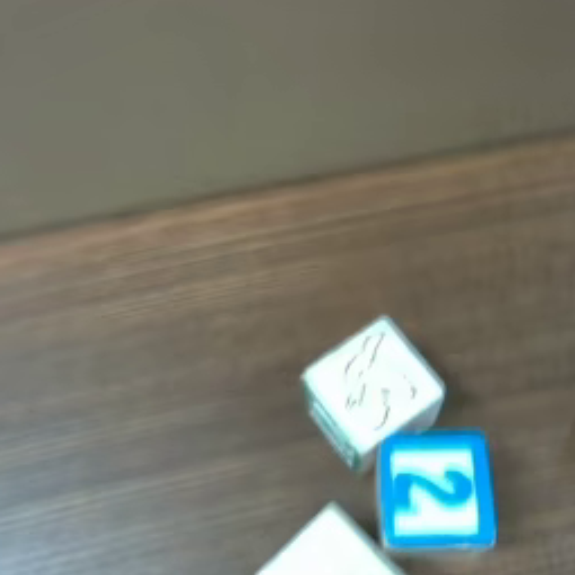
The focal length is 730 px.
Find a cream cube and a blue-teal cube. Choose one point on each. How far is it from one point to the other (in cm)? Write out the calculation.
Cream cube: pixel (370, 384), depth ≈ 21.4 cm
Blue-teal cube: pixel (436, 483), depth ≈ 20.1 cm
Offset in the image plane ≈ 3.2 cm
Depth offset = 21.4 - 20.1 = 1.3 cm
Total distance = √(offset in the image plane² + depth offset²) = √(3.2² + 1.3²) = 3.5 cm
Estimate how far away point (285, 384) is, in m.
0.249
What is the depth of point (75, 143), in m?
0.244
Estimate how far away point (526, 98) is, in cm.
26.3
